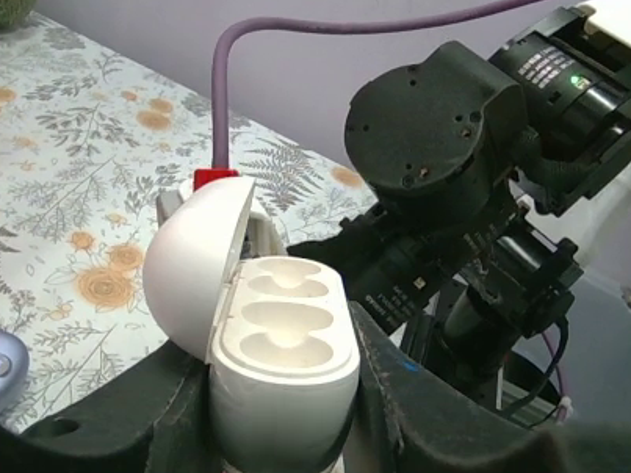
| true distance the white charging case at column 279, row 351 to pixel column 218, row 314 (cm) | 1.2 |
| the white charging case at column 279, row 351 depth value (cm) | 9.7 |
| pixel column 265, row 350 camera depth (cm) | 9.6 |
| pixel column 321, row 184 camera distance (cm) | 72.5 |
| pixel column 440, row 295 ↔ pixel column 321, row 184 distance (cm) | 20.2 |
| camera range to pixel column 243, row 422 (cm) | 9.1 |
